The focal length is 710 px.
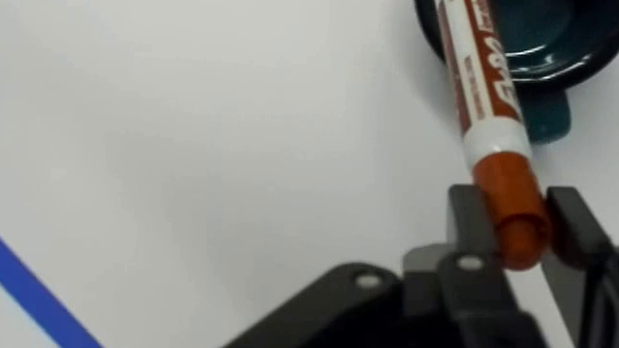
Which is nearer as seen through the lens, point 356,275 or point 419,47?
point 356,275

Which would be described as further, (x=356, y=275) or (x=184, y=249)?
(x=184, y=249)

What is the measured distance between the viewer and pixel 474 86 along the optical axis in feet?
0.65

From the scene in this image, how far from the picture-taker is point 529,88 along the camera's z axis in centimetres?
31.8

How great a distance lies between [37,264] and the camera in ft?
1.58

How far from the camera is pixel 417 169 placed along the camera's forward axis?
1.403 feet

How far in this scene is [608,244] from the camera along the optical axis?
13.1cm

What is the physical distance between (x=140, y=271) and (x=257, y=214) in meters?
0.09

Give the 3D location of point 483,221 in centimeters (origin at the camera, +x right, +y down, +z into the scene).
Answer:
(3.6, 1.0, 14.4)

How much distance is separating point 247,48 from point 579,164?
8.27 inches

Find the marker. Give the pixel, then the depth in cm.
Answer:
[479, 51], 20.8 cm

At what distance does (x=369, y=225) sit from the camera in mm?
441

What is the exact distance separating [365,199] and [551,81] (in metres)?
0.15

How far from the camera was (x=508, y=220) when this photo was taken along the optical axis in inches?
6.39

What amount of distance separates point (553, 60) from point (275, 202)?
0.19 meters

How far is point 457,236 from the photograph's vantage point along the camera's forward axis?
0.14 m

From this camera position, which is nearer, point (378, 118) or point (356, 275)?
point (356, 275)

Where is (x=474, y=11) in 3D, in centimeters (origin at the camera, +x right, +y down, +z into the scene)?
(5.3, -5.2, 22.2)
